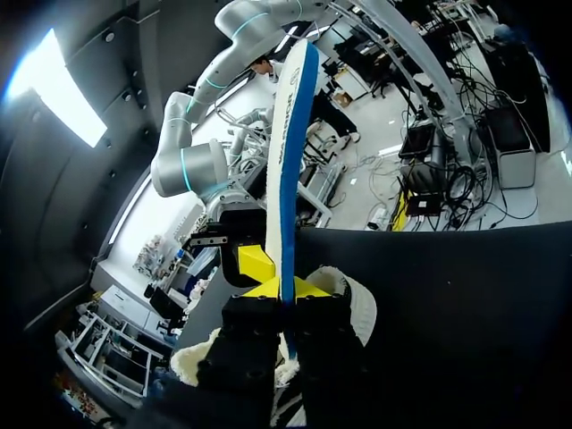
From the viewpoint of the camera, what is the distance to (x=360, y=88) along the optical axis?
10.209 ft

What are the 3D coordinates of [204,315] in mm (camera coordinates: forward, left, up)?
(465, 251, -314)

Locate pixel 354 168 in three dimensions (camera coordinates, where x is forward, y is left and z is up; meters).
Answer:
(1.894, -0.707, 0.448)

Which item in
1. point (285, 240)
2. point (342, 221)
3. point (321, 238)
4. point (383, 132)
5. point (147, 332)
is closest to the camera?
point (285, 240)

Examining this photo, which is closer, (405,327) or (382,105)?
(405,327)

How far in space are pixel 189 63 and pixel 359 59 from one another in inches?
130.82

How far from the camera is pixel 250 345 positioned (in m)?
0.065

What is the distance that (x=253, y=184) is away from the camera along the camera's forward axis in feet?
4.203

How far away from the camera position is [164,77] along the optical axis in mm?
2309

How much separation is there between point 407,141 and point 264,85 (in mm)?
5514

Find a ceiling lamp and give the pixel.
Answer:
[56,89]

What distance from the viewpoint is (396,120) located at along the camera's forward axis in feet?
5.795

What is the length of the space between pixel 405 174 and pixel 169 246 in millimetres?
4791

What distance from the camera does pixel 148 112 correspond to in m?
2.679

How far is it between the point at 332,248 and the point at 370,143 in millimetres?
2076

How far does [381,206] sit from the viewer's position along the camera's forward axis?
1261mm

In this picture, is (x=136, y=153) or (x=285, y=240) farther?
(x=136, y=153)

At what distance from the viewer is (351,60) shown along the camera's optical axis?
7.100ft
